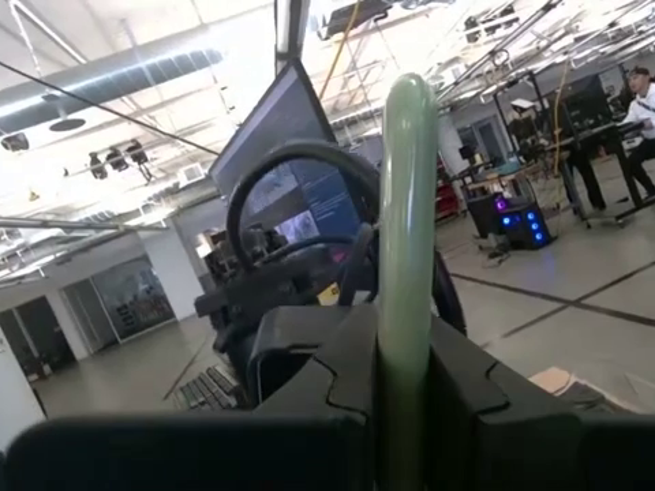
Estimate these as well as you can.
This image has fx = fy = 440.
Prompt: I'd like the distance from the camera to pixel (599,188). Roughly is fine. Answer in a sentence.
Response: The camera is 458cm from pixel (599,188).

Prompt: How far does the camera sit from pixel (71,47)? Roughly is fine. Tell me briefly.
Response: Somewhere near 325cm.

Prompt: What's the depth of pixel (127,33) in this frame? Roughly is fine. Tell me briefly.
Response: Roughly 334cm.

Prompt: Which is nearest the camera out of pixel (395,386) and pixel (614,306)? Tell me briefly.
Response: Pixel (395,386).

Prompt: Checking: how far is pixel (566,304) from my camera right now? Roughly is fine. Answer in a sentence.
Response: It's 307cm away.

